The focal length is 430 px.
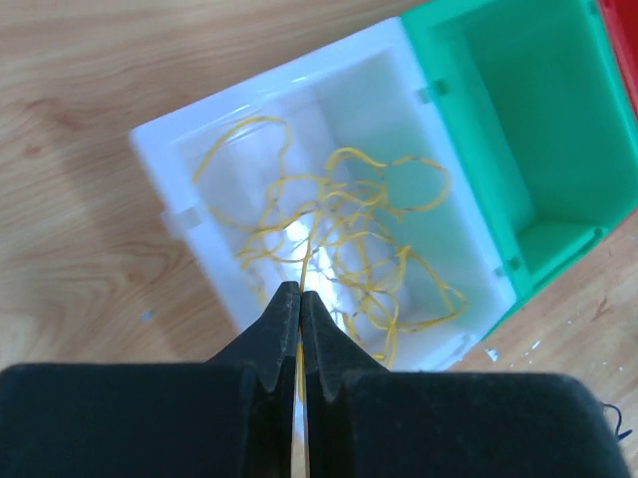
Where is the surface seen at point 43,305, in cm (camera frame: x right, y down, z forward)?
(-13.0, 3.1, 19.7)

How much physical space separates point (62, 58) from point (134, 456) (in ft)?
0.74

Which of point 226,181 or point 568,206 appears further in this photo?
point 568,206

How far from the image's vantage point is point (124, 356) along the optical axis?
211 millimetres

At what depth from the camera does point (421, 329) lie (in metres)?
0.25

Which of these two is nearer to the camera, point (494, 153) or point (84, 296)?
point (84, 296)

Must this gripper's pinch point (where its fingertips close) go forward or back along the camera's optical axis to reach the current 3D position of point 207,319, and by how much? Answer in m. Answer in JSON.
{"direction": "forward", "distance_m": 0.078}

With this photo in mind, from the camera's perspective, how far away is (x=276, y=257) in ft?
0.78

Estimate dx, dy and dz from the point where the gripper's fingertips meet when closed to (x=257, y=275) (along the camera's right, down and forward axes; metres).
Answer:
(-0.027, 0.000, 0.084)

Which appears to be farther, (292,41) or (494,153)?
(494,153)

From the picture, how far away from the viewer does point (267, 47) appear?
240 mm

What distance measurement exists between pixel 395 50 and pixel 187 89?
109 millimetres

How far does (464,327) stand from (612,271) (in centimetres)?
19.9

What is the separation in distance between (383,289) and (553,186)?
5.48 inches

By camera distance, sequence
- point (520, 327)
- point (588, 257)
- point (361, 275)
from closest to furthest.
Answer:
point (361, 275), point (520, 327), point (588, 257)

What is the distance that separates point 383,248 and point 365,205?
0.095 ft

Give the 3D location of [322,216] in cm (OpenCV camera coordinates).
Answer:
(0.2, -1.3, 24.8)

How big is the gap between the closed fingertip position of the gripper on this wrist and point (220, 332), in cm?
9.8

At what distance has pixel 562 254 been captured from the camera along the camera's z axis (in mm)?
268

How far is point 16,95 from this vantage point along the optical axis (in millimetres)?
192

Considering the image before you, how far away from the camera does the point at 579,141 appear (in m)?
0.26

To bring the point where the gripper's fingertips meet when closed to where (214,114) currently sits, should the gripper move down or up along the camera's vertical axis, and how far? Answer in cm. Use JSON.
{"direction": "up", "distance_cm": 6.4}

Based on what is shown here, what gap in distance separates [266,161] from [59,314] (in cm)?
12.9

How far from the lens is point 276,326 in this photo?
10.4 centimetres

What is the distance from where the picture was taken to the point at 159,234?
0.22m

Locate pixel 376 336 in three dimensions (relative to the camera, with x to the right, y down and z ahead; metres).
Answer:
(0.035, 0.059, 0.263)

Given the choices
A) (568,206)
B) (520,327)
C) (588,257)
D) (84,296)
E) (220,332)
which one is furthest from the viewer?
(588,257)
